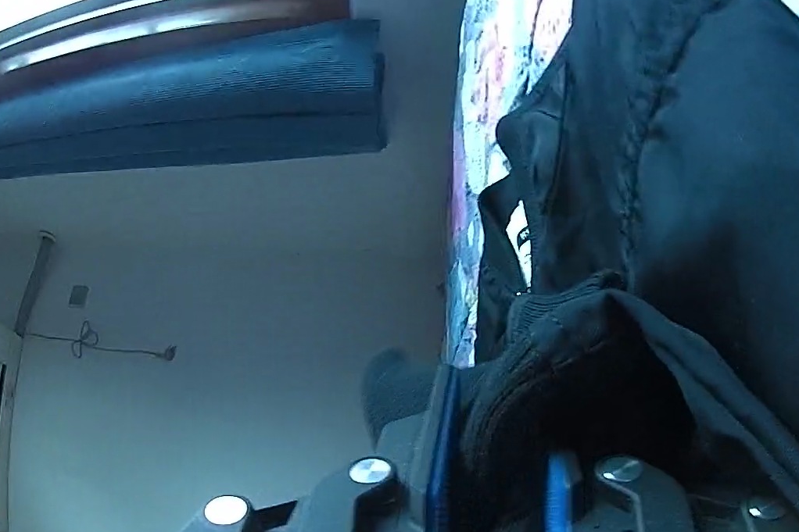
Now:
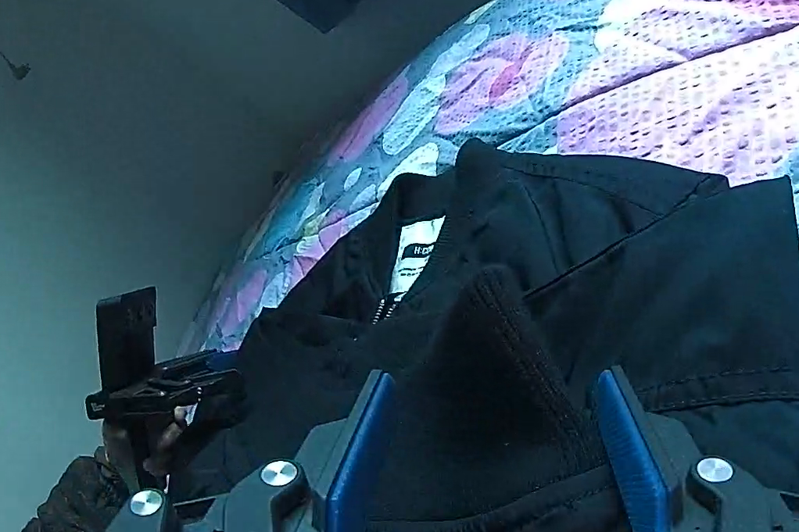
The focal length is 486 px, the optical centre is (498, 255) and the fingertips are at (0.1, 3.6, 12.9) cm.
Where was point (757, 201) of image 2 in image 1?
out of view
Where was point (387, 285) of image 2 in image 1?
[520, 279]
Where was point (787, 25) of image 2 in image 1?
out of view
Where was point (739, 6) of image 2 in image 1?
out of view
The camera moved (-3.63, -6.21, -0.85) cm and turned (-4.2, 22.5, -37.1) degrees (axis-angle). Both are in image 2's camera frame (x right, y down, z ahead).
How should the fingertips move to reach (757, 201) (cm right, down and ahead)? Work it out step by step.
In image 1: out of view, so can't triangulate
Depth by eye ≈ 12.8 cm
Right of the camera ≈ 7.6 cm
Down from the camera ≈ -1.6 cm
From the fingertips = (right, down, depth) - fingertips = (7.6, -1.6, 12.8) - (0.1, 3.6, 12.9) = (7.5, -5.2, -0.1) cm
Between the fingers? no
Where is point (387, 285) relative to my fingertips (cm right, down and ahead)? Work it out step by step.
In image 1: (520, 279)
Lens distortion: small
With the camera's turn undone = (520, 279) rotated by (4.2, -22.5, 37.1) degrees = (327, 192)
Disparity in y = 192 - 285 = -93 px
Pixels from centre = 192 - 255 = -63 px
Depth = (focal length × move down - pixels from centre × move ahead) / disparity = (486 × (-6.21) - (-63) × (-0.85)) / (-93) = (-3018.06 - 53.55) / (-93) = -3071.61 / (-93) = 33.0 cm
Right of the camera ≈ -7.7 cm
Down from the camera ≈ 2.1 cm
From the fingertips = (right, down, depth) - fingertips = (-7.7, 2.1, 33.0) - (0.1, 3.6, 12.9) = (-7.8, -1.5, 20.1) cm
Between the fingers? no
